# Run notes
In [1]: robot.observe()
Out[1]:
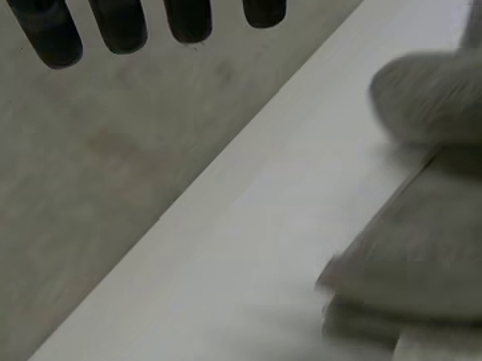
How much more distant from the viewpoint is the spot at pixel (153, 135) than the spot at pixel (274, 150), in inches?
4.1 in.
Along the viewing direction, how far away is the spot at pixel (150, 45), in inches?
25.9 in.
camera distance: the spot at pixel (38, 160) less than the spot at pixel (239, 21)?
Yep.
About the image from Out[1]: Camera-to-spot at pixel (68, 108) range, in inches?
23.8 in.
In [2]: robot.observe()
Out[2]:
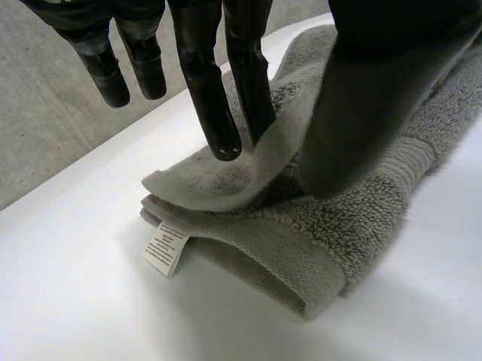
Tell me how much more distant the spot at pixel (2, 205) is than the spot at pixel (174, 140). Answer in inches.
3.9 in.
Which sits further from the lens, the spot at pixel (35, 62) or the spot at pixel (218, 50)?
The spot at pixel (218, 50).
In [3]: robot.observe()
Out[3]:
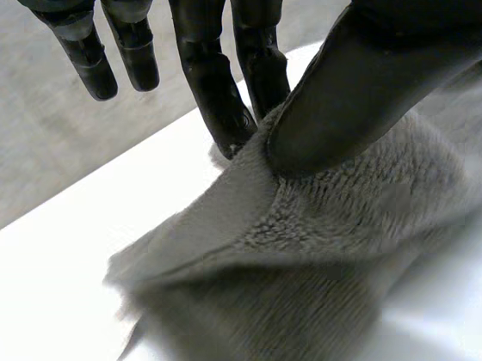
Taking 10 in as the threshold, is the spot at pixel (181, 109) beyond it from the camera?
Yep.
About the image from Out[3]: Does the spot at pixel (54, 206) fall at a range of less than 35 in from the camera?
Yep.
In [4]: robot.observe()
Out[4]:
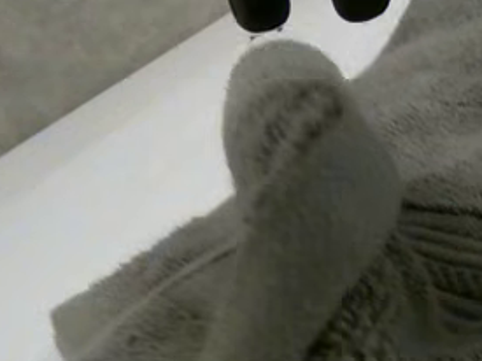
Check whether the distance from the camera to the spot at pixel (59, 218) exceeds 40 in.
Nope.
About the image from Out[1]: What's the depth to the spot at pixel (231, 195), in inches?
20.7 in.
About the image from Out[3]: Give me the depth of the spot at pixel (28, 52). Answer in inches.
22.3 in.
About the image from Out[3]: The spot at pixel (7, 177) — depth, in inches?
22.1 in.
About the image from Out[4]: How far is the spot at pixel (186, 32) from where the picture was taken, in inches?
29.0 in.
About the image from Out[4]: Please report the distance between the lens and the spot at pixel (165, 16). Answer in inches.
28.5 in.
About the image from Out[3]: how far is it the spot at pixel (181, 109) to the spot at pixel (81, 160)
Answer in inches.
9.2 in.
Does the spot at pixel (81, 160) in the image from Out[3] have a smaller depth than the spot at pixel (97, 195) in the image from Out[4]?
Nope.
